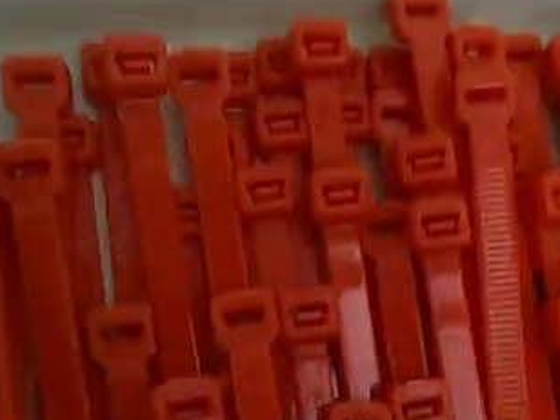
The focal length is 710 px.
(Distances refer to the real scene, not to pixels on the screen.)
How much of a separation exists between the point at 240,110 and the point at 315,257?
0.093ft

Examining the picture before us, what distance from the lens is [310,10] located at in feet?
0.40

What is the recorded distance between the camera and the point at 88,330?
103mm

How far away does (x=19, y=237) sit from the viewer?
0.341ft

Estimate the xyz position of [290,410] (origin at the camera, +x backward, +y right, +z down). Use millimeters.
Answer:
(-104, 1, 30)

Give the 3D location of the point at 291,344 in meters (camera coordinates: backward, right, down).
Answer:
(-0.106, 0.002, 0.020)

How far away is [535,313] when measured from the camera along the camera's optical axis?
11.2 cm

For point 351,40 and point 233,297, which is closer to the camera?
point 233,297

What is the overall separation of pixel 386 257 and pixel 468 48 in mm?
40

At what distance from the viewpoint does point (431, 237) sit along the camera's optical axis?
0.11 m

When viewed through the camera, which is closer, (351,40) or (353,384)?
(353,384)

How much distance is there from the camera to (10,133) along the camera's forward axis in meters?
0.11

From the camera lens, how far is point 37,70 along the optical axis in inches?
4.48

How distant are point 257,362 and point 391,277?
0.03 metres

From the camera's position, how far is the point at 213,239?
10.9cm

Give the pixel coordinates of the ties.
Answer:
(344, 226)
